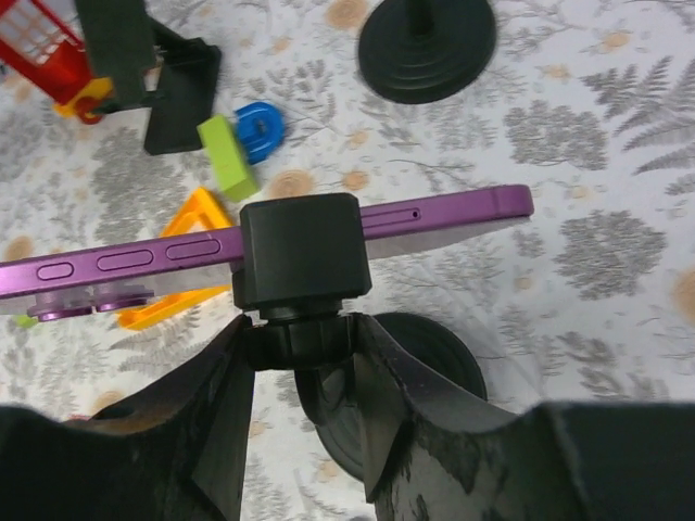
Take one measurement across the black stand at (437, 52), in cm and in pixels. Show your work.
True span: about 10.6 cm
Edges: (358, 52), (492, 52)
Apparent span = 492 - 358 = 134 px
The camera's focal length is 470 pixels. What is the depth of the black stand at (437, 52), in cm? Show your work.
Depth = focal length * true span / apparent span = 470 * 10.6 / 134 = 37.2 cm
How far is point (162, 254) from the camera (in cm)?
11.5
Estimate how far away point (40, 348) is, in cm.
43.2
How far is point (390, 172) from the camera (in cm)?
36.3
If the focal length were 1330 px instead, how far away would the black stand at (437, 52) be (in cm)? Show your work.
Depth = focal length * true span / apparent span = 1330 * 10.6 / 134 = 105.2 cm
